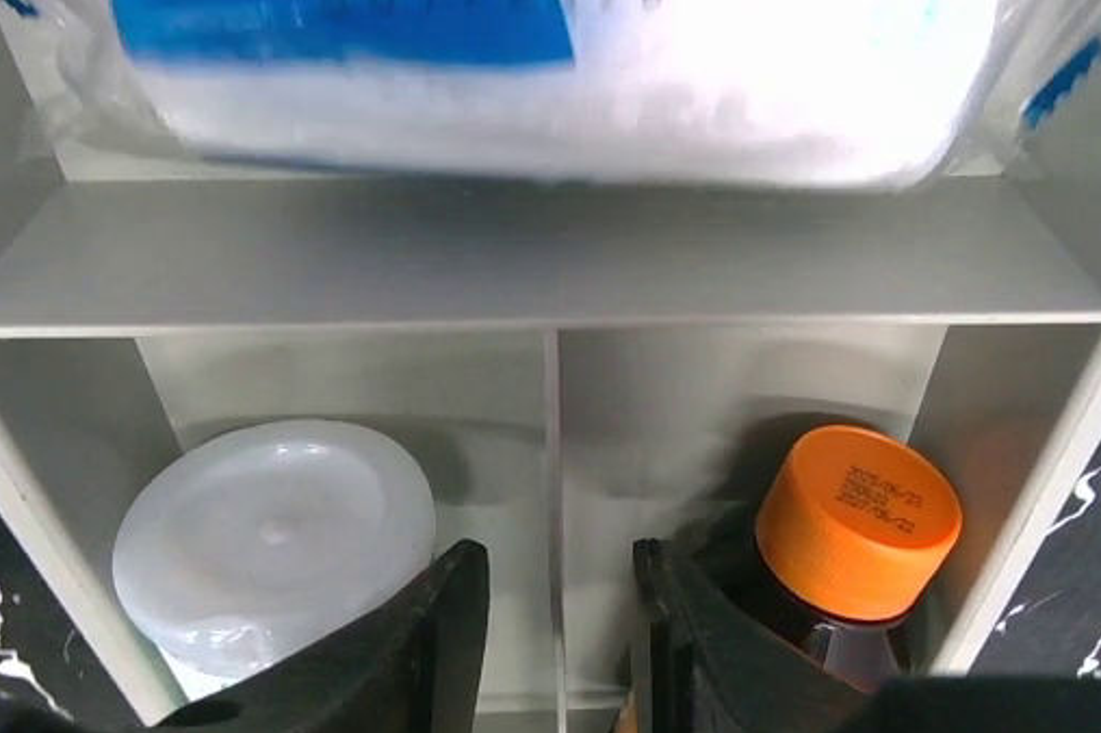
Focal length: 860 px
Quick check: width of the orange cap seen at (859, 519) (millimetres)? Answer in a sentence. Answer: Measured across, the orange cap seen at (859, 519) comes to 28 millimetres.
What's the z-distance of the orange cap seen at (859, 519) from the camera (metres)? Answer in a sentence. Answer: The orange cap seen at (859, 519) lies at roughly 0.130 metres from the camera.
